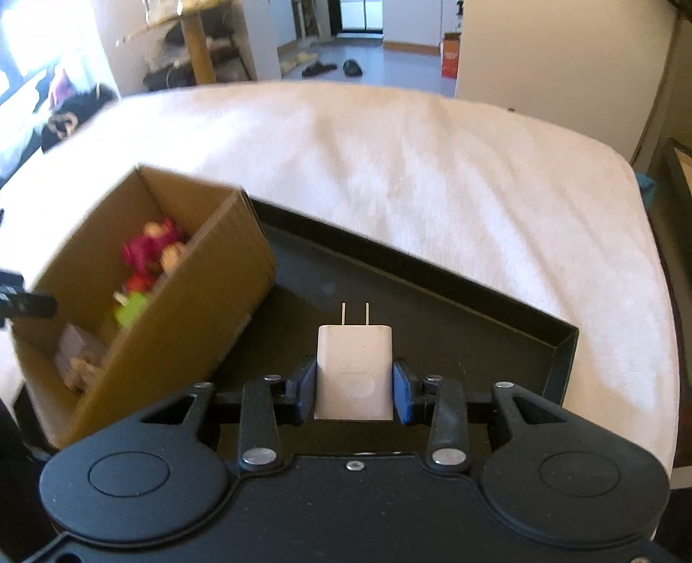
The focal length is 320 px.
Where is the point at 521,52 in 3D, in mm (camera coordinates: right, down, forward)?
(672, -946, 909)

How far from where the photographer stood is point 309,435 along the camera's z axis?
192 mm

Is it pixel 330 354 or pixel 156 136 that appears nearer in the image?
pixel 330 354

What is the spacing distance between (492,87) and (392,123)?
1043 mm

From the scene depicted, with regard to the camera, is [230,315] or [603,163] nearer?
[230,315]

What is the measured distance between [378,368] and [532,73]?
1431 millimetres

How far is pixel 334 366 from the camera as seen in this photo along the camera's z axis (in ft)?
0.424

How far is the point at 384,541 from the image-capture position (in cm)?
3.7

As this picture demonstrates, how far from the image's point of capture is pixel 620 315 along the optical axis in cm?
23.6

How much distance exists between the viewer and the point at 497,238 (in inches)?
12.12

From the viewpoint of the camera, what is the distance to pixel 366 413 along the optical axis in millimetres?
120

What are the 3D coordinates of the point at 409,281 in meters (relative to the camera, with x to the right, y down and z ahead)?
(0.046, -0.004, 0.270)

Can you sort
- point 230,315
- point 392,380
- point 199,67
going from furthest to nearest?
point 199,67, point 230,315, point 392,380

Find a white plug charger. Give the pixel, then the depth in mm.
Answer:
[355, 373], 128 mm

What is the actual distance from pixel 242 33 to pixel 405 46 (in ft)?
4.482

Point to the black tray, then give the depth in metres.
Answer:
(476,321), 0.248 metres

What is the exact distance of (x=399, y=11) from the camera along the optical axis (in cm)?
174.7

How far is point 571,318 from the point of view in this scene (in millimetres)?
245

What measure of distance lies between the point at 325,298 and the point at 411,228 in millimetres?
121
